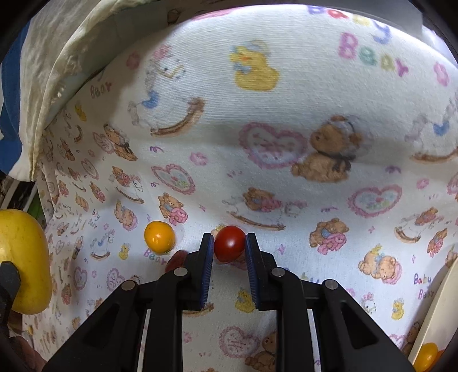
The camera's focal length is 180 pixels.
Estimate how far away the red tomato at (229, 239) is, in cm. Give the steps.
True size ≈ 2.7 cm
Opposite edges: (228, 262), (230, 225)
Apparent size = √((230 − 228)² + (262 − 225)²) = 37 px
Distance from the camera = focal length × true size ÷ apparent size = 180 × 2.7 ÷ 37 = 13.1 cm
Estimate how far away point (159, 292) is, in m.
0.062
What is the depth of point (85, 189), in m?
0.194
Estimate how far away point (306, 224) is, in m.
0.113
